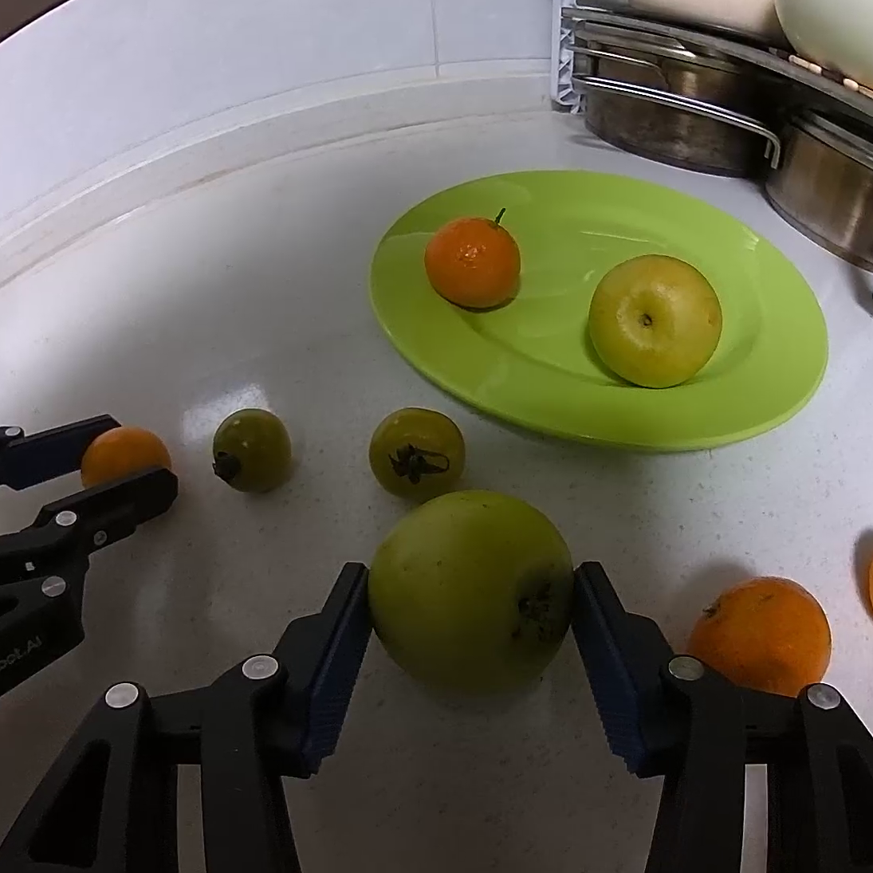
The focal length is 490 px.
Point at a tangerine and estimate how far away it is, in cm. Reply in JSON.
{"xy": [471, 260], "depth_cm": 18.8}
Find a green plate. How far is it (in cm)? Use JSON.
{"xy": [768, 370], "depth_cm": 17.2}
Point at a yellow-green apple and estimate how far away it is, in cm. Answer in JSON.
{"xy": [654, 320], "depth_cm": 15.2}
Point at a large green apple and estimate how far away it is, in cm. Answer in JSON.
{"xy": [471, 588], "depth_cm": 9.4}
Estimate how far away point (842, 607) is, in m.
0.125
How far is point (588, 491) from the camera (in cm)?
15.9
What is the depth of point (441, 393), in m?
0.189
